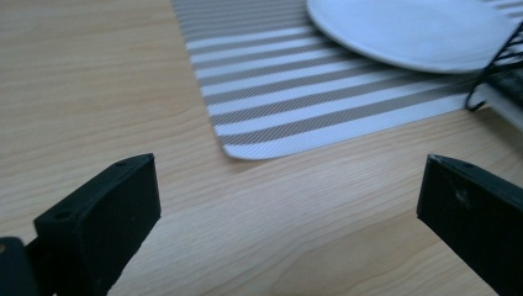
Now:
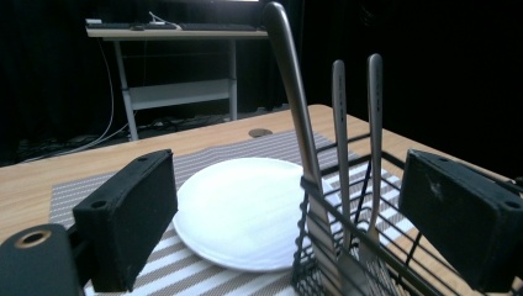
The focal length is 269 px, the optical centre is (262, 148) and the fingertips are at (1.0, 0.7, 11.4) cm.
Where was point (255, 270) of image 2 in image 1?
[437, 71]
